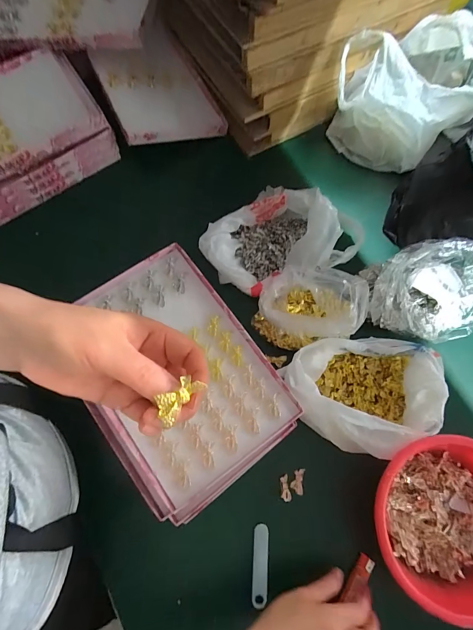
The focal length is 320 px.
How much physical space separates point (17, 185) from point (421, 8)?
0.700m

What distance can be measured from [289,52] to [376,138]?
0.194 m

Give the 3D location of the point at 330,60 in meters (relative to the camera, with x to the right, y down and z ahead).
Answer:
(0.157, -0.402, 0.556)

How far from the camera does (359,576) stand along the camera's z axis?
14.17 inches

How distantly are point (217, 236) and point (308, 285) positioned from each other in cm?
16.2

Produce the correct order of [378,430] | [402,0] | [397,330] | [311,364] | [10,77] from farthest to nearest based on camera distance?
[10,77] > [402,0] > [397,330] > [311,364] > [378,430]

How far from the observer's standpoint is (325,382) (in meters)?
0.450

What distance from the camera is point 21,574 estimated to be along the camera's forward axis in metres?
0.291

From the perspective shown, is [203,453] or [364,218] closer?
[203,453]

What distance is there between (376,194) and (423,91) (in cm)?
15.2

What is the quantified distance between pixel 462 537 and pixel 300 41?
0.715 meters

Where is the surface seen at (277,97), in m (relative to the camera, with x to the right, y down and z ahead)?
(0.071, -0.344, 0.560)

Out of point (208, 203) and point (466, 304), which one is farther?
point (208, 203)

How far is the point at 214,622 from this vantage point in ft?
1.228

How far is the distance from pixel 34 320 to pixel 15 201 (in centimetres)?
46.9

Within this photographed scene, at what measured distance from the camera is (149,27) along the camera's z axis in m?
0.661

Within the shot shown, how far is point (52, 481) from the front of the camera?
1.121ft

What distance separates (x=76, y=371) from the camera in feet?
0.679

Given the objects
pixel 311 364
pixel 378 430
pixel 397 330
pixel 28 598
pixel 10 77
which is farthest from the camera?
pixel 10 77

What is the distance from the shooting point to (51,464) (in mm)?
347

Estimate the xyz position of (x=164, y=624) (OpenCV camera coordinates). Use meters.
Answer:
(-0.087, 0.386, 0.371)

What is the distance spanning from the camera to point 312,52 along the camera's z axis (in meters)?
0.529

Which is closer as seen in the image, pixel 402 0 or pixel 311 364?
pixel 311 364
